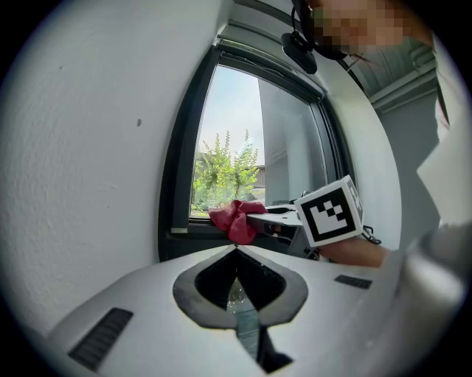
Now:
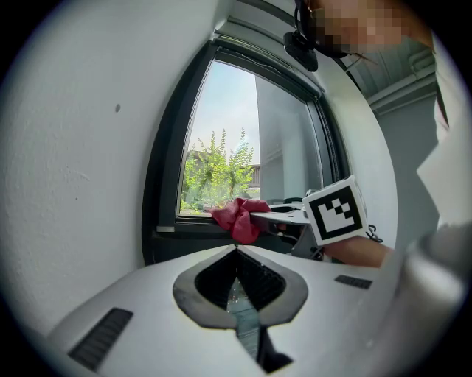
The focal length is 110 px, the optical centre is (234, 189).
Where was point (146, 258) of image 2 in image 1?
[161, 258]
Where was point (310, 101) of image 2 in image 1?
[313, 103]
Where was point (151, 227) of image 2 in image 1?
[165, 229]
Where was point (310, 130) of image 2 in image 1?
[314, 131]
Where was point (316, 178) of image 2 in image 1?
[321, 178]
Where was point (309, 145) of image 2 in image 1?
[313, 146]
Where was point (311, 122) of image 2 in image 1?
[315, 123]
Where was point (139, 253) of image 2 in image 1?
[156, 253]
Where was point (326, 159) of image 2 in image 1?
[330, 159]
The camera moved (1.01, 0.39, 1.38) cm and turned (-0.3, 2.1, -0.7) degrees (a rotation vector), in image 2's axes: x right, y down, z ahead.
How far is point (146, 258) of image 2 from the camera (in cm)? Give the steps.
Same point in image 1: (161, 258)
Lens distortion: too large to triangulate
Depth ≈ 13.4 cm
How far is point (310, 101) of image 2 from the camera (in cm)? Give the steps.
Same point in image 1: (313, 103)
Lens distortion: too large to triangulate
Depth ≈ 54.0 cm
